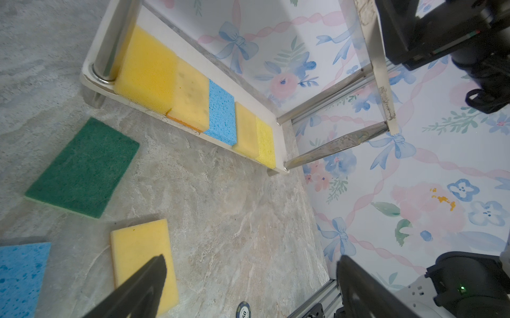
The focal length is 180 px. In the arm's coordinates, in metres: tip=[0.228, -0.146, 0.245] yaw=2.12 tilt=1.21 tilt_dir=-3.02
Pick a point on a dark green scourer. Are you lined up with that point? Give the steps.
Dark green scourer: pixel (78, 181)
Where the gripper would land if lowered straight down: (116, 275)
Error right in the picture: about -0.072 m
Error up in the picture: about 0.093 m
Picture right, in the arm's axes = (cos(yaw), sin(yaw)) = (cos(2.12), sin(2.12)) = (-0.522, 0.853)
Picture up, in the arm's axes = (-sin(yaw), cos(yaw)) = (-0.853, -0.522)
Move = error right * picture right + error up * picture up = -0.072 * (-0.522, 0.853) + 0.093 * (-0.853, -0.522) = (-0.042, -0.110) m
Target = tip + move = (0.228, -0.146) + (-0.042, -0.110) = (0.186, -0.256) m
Distance to move = sqrt((-0.042)^2 + (-0.110)^2) = 0.118 m
Lined up (within 0.02 m)? 0.118 >= 0.02, so no
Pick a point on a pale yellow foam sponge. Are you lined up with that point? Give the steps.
Pale yellow foam sponge: pixel (266, 158)
Where the gripper would land if lowered straight down: (116, 275)
Error right in the picture: about 0.233 m
Error up in the picture: about 0.242 m
Picture right, in the arm's axes = (cos(yaw), sin(yaw)) = (cos(2.12), sin(2.12)) = (-0.522, 0.853)
Picture up, in the arm's axes = (-sin(yaw), cos(yaw)) = (-0.853, -0.522)
Move = error right * picture right + error up * picture up = 0.233 * (-0.522, 0.853) + 0.242 * (-0.853, -0.522) = (-0.328, 0.072) m
Target = tip + move = (0.228, -0.146) + (-0.328, 0.072) = (-0.100, -0.074) m
Distance to move = sqrt((-0.328)^2 + 0.072^2) = 0.336 m
Lined up (within 0.02 m)? 0.336 >= 0.02, so no
